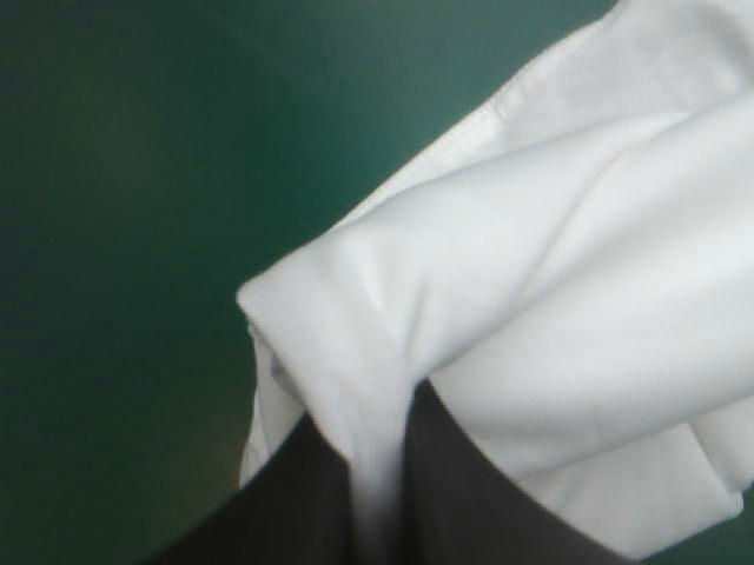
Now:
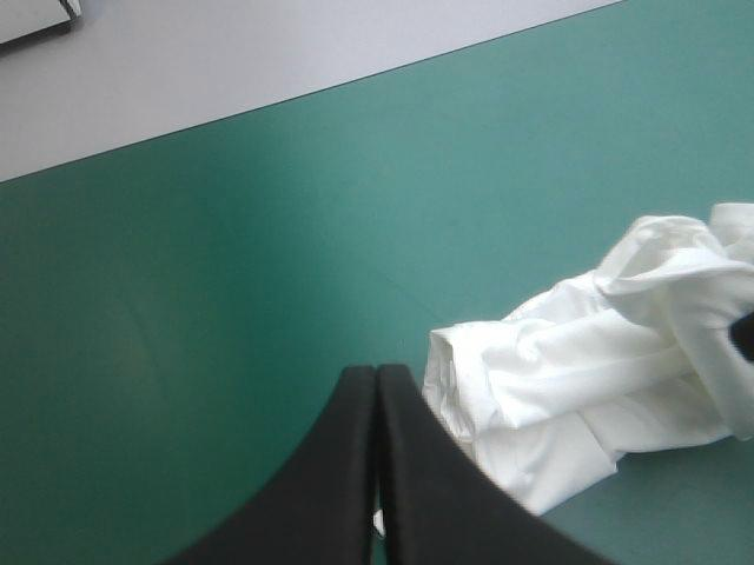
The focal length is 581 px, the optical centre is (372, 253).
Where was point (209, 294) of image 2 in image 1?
out of view
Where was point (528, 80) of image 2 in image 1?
out of view
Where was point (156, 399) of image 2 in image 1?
out of view
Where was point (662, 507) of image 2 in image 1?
out of view
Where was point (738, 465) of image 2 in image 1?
out of view
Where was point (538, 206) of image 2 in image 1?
out of view
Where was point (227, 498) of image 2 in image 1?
out of view
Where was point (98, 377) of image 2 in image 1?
out of view
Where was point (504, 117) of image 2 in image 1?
out of view
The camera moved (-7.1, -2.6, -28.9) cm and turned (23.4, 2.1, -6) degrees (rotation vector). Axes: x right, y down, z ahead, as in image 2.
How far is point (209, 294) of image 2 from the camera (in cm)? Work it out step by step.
Match in image 1: out of view, so can't triangulate
Depth ~ 51.7 cm
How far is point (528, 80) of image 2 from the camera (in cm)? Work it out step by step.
Match in image 1: out of view, so can't triangulate
Depth ~ 60.0 cm
